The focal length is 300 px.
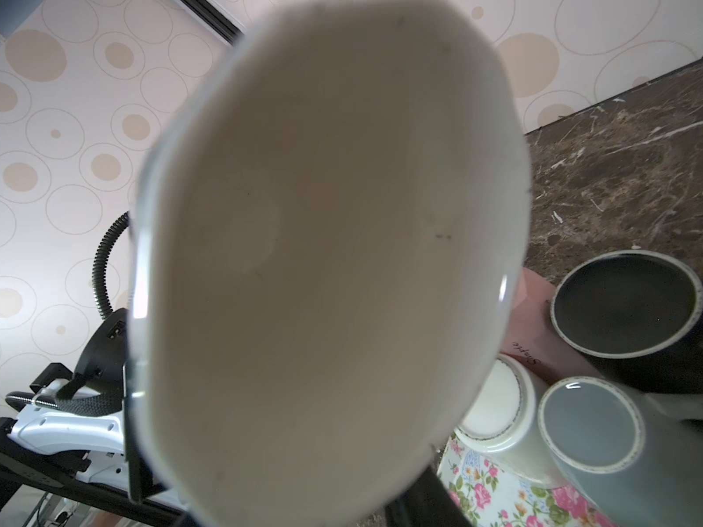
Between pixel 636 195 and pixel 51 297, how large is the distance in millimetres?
1005

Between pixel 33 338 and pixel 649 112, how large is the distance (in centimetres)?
111.2

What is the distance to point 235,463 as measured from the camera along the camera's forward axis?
0.058 meters

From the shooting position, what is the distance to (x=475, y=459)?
33.3 centimetres

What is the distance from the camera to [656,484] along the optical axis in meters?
0.170

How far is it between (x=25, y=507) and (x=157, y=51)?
0.835m

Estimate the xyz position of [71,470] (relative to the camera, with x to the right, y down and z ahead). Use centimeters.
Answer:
(-28.8, 19.9, 27.8)

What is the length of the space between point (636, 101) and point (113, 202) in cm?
95.0

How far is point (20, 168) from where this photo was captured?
0.562 m

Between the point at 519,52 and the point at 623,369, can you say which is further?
the point at 519,52

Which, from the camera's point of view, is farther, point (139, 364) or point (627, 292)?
point (627, 292)

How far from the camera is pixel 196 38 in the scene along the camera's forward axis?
27.94 inches

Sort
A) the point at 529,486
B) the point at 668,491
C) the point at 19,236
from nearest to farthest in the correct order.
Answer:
the point at 668,491, the point at 529,486, the point at 19,236

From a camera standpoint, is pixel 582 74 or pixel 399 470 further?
pixel 582 74

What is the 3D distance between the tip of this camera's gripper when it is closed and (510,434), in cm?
21.0

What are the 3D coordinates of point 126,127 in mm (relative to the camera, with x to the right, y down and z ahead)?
(-530, -301, 644)

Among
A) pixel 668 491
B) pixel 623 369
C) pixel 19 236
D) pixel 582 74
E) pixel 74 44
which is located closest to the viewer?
pixel 668 491

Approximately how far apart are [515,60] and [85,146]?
87.7cm

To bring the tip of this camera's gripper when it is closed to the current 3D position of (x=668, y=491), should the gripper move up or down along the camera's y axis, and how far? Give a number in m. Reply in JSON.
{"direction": "down", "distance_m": 0.062}

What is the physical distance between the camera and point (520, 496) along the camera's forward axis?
0.286 metres

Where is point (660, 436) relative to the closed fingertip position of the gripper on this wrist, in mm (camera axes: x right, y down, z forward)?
(173, 36, 79)

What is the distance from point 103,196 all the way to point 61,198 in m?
0.077

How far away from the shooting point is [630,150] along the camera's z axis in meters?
0.391

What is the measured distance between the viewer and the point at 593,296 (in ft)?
0.769

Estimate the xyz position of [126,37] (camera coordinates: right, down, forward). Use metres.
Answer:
(-0.533, -0.501, 0.644)

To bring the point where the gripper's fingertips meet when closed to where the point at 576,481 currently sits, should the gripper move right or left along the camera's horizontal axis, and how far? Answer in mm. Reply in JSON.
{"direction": "right", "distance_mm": 142}

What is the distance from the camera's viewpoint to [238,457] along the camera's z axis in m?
0.059
